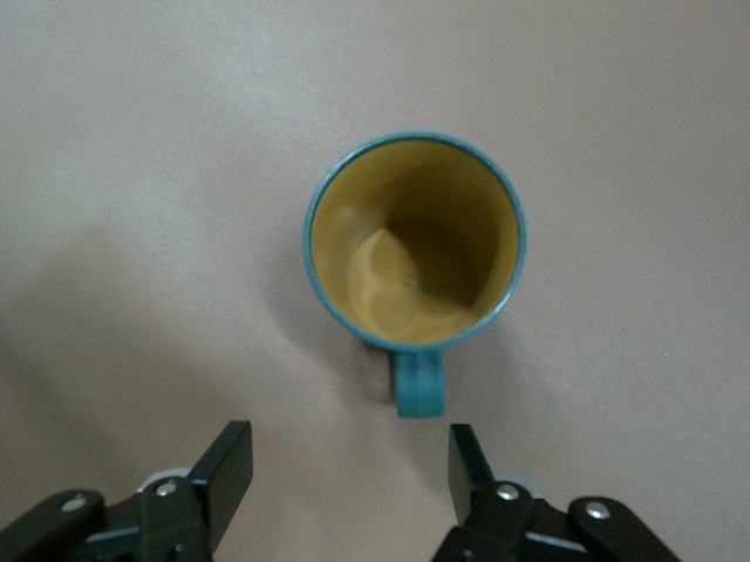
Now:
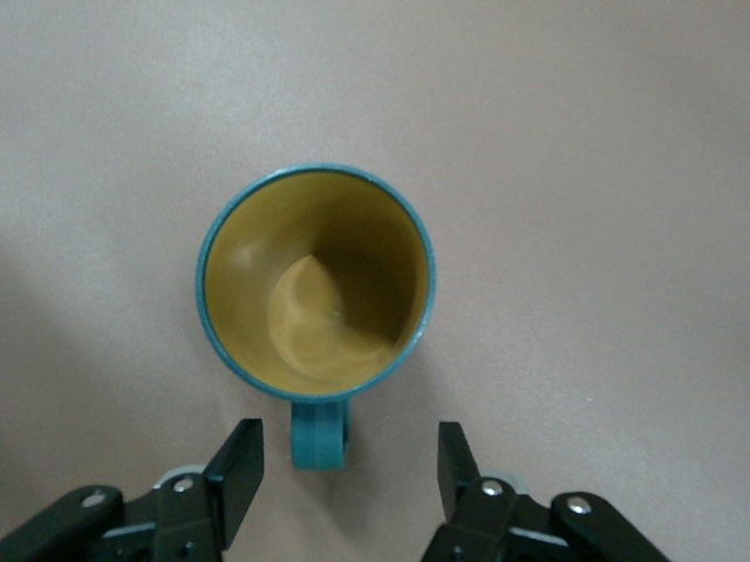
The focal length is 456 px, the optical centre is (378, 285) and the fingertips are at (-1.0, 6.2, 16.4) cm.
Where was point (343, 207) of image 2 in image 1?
[424, 176]
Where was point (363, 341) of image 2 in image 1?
[440, 307]
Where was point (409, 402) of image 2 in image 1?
[486, 363]
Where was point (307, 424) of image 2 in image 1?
[411, 374]
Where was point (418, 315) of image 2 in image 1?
[506, 277]
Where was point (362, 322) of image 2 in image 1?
[438, 289]
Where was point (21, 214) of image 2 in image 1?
[117, 205]
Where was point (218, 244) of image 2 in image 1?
[319, 212]
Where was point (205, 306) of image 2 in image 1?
[313, 269]
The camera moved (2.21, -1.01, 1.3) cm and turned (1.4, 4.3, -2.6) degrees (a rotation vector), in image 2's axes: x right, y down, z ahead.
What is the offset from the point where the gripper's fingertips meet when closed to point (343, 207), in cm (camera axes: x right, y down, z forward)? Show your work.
In image 1: (424, 176)
Lens distortion: small
Corrected for the turn = (424, 176) rotated by (-1.4, -4.3, 2.6) degrees = (394, 190)
Shift in x = 394 - 343 = 51 px
Pixels from centre = 394 - 378 = 16 px
Depth = (focal length × move right - pixels from centre × move ahead) / shift = (456 × 2.21 - 16 × 1.3) / 51 = (1007.76 - 20.8) / 51 = 986.96 / 51 = 19.4 cm
Right of the camera = (x - centre x) × depth / focal length = (343 - 378) × 19.4 / 456 = -1.5 cm
Down from the camera = (y - centre y) × depth / focal length = (207 - 285) × 19.4 / 456 = -3.3 cm
From the fingertips = (right, down, depth) - fingertips = (-1.5, -3.3, 19.4) - (-1.0, 6.2, 16.4) = (-0.5, -9.5, 3.0) cm
Between the fingers? no
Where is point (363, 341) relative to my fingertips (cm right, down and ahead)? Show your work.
In image 1: (440, 307)
Lens distortion: small
Corrected for the turn = (440, 307) rotated by (-1.4, -4.3, 2.6) degrees = (404, 320)
Shift in x = 404 - 363 = 41 px
Pixels from centre = 404 - 378 = 26 px
Depth = (focal length × move right - pixels from centre × move ahead) / shift = (456 × 2.21 - 26 × 1.3) / 41 = (1007.76 - 33.8) / 41 = 973.96 / 41 = 23.8 cm
Right of the camera = (x - centre x) × depth / focal length = (363 - 378) × 23.8 / 456 = -0.8 cm
Down from the camera = (y - centre y) × depth / focal length = (341 - 285) × 23.8 / 456 = 2.9 cm
From the fingertips = (right, down, depth) - fingertips = (-0.8, 2.9, 23.8) - (-1.0, 6.2, 16.4) = (0.2, -3.3, 7.4) cm
Between the fingers? no
